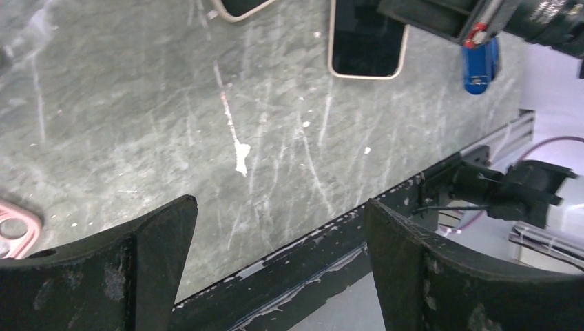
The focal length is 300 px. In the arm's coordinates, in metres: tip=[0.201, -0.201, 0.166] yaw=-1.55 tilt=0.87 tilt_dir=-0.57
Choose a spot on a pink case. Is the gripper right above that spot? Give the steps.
Pink case: pixel (18, 245)
Spot straight below the gripper: (193, 157)
Offset right in the picture ≈ -0.131 m
Offset up in the picture ≈ -0.055 m
Picture right, in the arm's axes = (cos(yaw), sin(yaw)) = (cos(-1.55), sin(-1.55)) = (0.021, -1.000)
Picture up, in the arm's axes = (-sin(yaw), cos(yaw)) = (1.000, 0.021)
Move = offset right × picture right + offset up × picture up = -0.131 × (0.021, -1.000) + (-0.055) × (1.000, 0.021) = (-0.058, 0.130) m
New position = tip + move = (0.201, -0.201) + (-0.058, 0.130) = (0.143, -0.071) m
Length of the move = √((-0.058)² + 0.130²) = 0.142 m
Lined up (within 0.02 m)? 0.142 ≥ 0.02, so no
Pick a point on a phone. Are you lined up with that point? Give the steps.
Phone: pixel (368, 37)
Spot straight below the gripper: (193, 157)
Offset right in the picture ≈ 0.176 m
Offset up in the picture ≈ 0.119 m
Picture right, in the arm's axes = (cos(yaw), sin(yaw)) = (cos(-1.55), sin(-1.55)) = (0.021, -1.000)
Picture up, in the arm's axes = (-sin(yaw), cos(yaw)) = (1.000, 0.021)
Move = offset right × picture right + offset up × picture up = 0.176 × (0.021, -1.000) + 0.119 × (1.000, 0.021) = (0.123, -0.174) m
New position = tip + move = (0.201, -0.201) + (0.123, -0.174) = (0.324, -0.375) m
Length of the move = √(0.123² + (-0.174)²) = 0.213 m
Lined up (within 0.02 m)? 0.213 ≥ 0.02, so no
